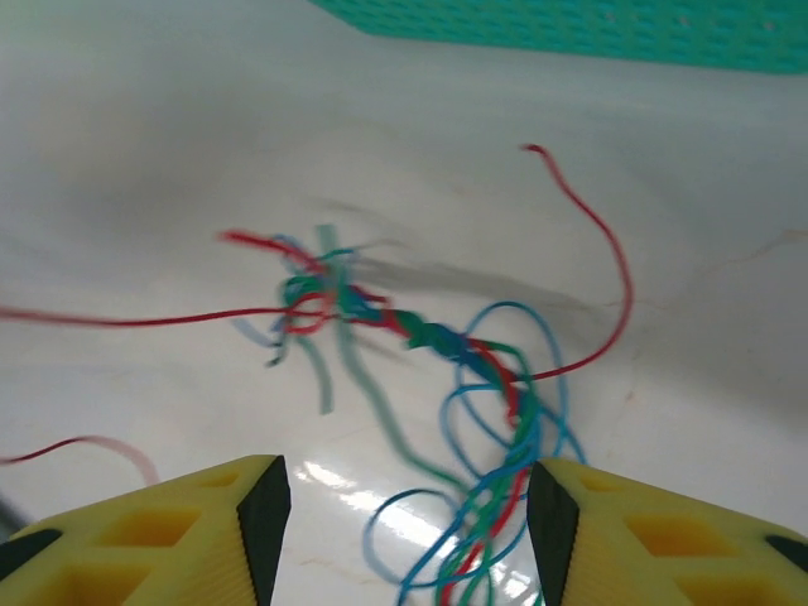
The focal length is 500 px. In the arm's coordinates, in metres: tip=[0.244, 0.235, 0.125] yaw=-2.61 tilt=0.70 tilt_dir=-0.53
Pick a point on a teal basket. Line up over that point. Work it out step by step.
Teal basket: at (741, 34)
Going straight down, the gripper lands at: (511, 424)
Offset right in the picture ~ 0.075 m
Offset up in the picture ~ 0.116 m
Picture right, in the arm's axes = (cos(yaw), sin(yaw)) = (cos(-2.61), sin(-2.61)) = (-0.862, -0.507)
Picture up, in the arm's axes = (-sin(yaw), cos(yaw)) = (0.507, -0.862)
Move = offset right * picture right + offset up * picture up = 0.075 * (-0.862, -0.507) + 0.116 * (0.507, -0.862) = (-0.006, -0.138) m
Goal = tip + move = (0.244, 0.235) + (-0.006, -0.138) = (0.238, 0.097) m
Length of the move = sqrt((-0.006)**2 + (-0.138)**2) = 0.138 m
Lined up to begin with (within 0.02 m)? 0.138 >= 0.02, so no
